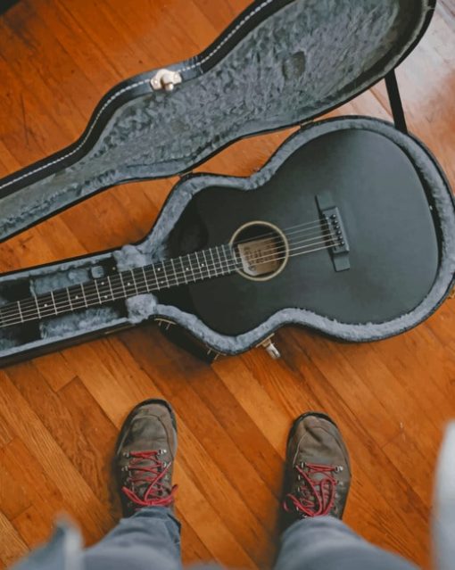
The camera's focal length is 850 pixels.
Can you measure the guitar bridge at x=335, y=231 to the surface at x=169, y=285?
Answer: Estimated: 0.29 metres.
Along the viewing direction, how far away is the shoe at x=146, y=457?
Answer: The camera is 1.53 metres from the shoe at x=146, y=457.
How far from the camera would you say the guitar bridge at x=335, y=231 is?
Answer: 1.44 metres, roughly.
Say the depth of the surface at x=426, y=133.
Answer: Approximately 1.61 metres.
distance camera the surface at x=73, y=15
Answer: Its depth is about 1.63 metres.
